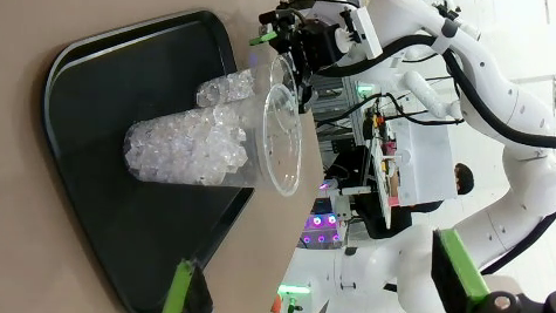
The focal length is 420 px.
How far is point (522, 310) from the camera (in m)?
0.098
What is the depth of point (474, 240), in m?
0.805
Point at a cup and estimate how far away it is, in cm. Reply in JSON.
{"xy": [242, 142], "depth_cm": 32.0}
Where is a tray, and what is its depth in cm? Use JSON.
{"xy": [112, 80], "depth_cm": 35.7}
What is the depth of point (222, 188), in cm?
55.2
